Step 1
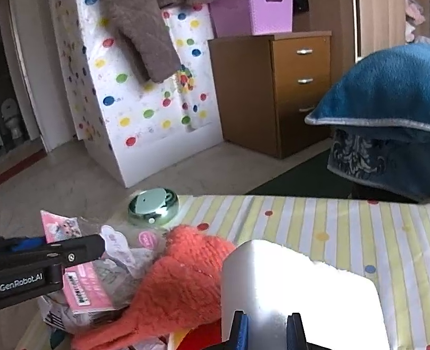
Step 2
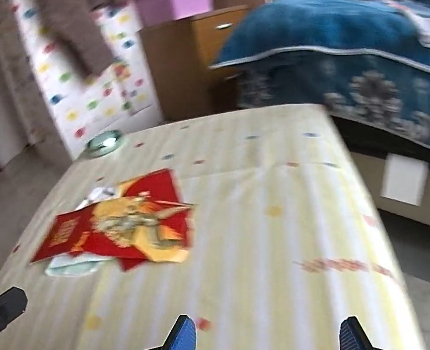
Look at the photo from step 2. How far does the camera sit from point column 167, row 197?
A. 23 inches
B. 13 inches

B. 13 inches

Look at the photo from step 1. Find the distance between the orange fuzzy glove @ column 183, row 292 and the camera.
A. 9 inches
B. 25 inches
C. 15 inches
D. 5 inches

A. 9 inches

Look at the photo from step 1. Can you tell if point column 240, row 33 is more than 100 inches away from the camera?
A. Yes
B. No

B. No

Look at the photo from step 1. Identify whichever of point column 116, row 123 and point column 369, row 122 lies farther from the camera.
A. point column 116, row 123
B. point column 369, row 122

A. point column 116, row 123

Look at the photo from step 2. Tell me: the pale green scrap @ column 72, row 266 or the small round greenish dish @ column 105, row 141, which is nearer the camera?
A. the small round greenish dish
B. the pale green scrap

B. the pale green scrap

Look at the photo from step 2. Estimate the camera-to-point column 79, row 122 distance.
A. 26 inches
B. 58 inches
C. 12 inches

B. 58 inches

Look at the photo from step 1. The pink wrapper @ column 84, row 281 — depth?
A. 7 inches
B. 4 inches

A. 7 inches

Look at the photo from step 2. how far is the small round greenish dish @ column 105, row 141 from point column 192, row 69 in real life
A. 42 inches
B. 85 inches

A. 42 inches

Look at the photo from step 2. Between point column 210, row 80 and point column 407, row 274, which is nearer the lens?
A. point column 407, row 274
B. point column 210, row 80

A. point column 407, row 274

